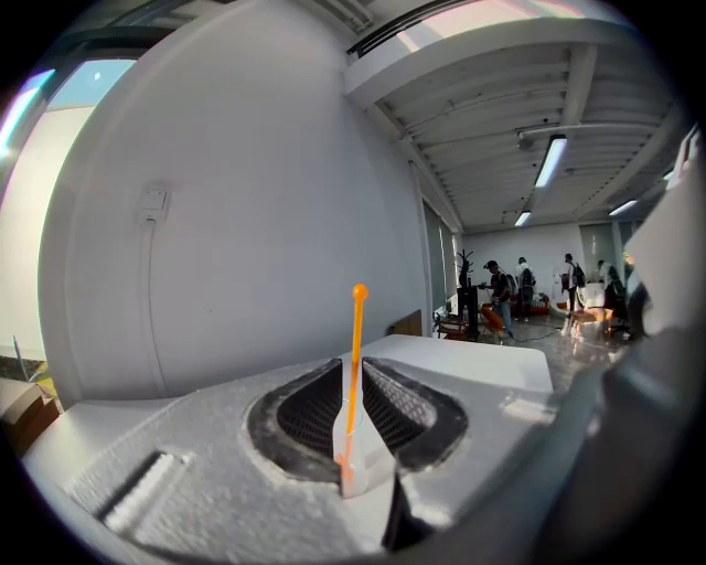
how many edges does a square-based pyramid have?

eight edges

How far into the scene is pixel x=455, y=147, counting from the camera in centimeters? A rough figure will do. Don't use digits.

one hundred forty-eight centimetres

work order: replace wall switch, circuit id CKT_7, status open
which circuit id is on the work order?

the circuit id on the work order is CKT_7.

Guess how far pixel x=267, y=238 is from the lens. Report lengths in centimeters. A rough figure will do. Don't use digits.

fifty centimetres

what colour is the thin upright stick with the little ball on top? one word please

orange

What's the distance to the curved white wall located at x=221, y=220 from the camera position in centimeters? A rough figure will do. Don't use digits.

thirty-nine centimetres

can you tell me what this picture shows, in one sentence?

a fisheye view of a bright room with a big pale wall, a thin stick with a round tip standing up in front of the camera, and a few people in the background.

